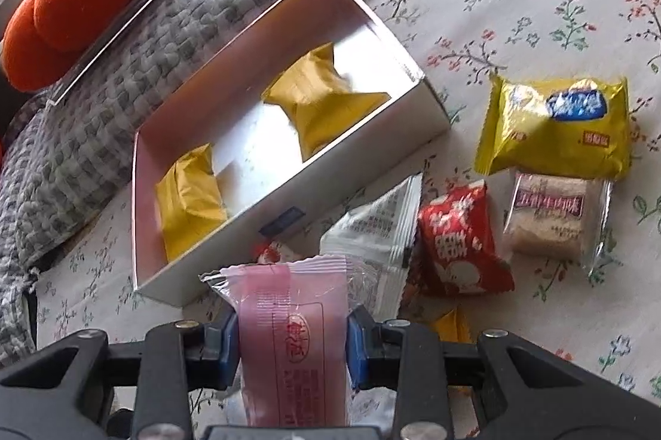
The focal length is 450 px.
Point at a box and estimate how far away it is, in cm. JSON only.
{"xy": [273, 193], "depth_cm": 26.6}
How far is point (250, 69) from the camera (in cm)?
40.8
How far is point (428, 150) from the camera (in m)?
0.263
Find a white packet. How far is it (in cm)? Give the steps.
Location: (376, 234)
Edges: (325, 232), (411, 249)
Size in the image = sqrt((411 - 325)^2 + (249 - 232)^2) = 88 px
Actual size ≈ 4.1 cm
Distance = focal length * actual size / size in the image = 450 * 4.1 / 88 = 21.0 cm
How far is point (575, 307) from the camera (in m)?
0.172
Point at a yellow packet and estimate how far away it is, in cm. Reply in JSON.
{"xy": [549, 126], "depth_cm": 19.2}
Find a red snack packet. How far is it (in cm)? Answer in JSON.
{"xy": [459, 255], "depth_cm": 19.3}
